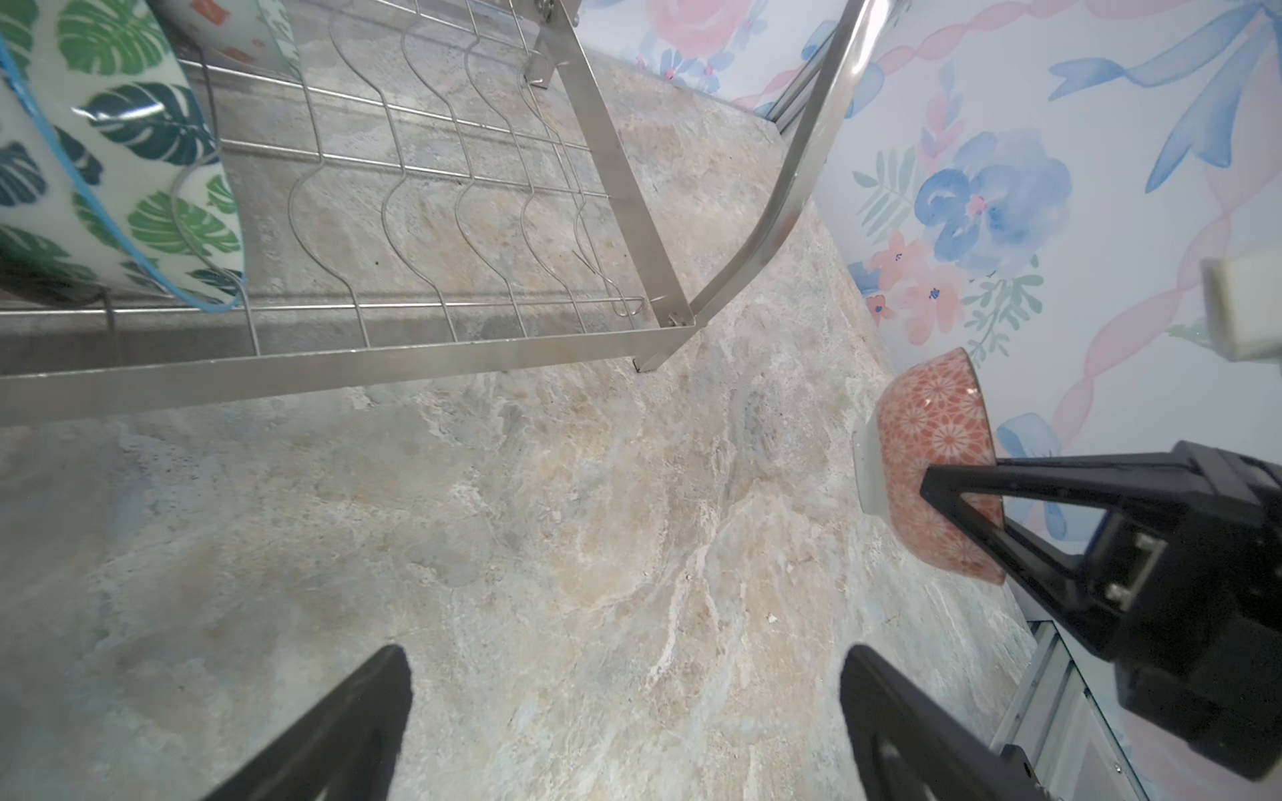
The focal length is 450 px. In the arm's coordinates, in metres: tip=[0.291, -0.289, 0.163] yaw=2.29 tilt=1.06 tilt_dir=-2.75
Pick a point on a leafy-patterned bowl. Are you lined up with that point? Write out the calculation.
Leafy-patterned bowl: pixel (104, 131)
Where the gripper would land, going straight down: (463, 674)
Offset right in the picture: about -0.134 m
Offset up in the picture: about 0.115 m
Picture right, in the arm's axes = (cos(yaw), sin(yaw)) = (cos(2.29), sin(2.29)) = (-0.659, 0.752)
Picture up, in the arm's axes = (-sin(yaw), cos(yaw)) = (-0.752, -0.659)
Move = offset right * picture right + offset up * picture up = -0.134 * (-0.659, 0.752) + 0.115 * (-0.752, -0.659) = (0.002, -0.177) m
Target = tip + move = (0.291, -0.289) + (0.002, -0.177) = (0.293, -0.466) m
Distance to move = sqrt(0.002^2 + (-0.177)^2) = 0.177 m
Lined up (within 0.02 m)? 0.177 >= 0.02, so no
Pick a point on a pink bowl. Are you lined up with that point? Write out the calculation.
Pink bowl: pixel (932, 415)
Where the gripper would land, going straight down: (463, 674)
Offset right in the picture: about 0.164 m
Offset up in the picture: about 0.098 m
Picture right, in the arm's axes = (cos(yaw), sin(yaw)) = (cos(2.29), sin(2.29)) = (-0.659, 0.752)
Picture up, in the arm's axes = (-sin(yaw), cos(yaw)) = (-0.752, -0.659)
Move = offset right * picture right + offset up * picture up = 0.164 * (-0.659, 0.752) + 0.098 * (-0.752, -0.659) = (-0.182, 0.059) m
Target = tip + move = (0.291, -0.289) + (-0.182, 0.059) = (0.109, -0.230) m
Distance to move = sqrt((-0.182)^2 + 0.059^2) = 0.191 m
Lined up (within 0.02 m)? 0.191 >= 0.02, so no
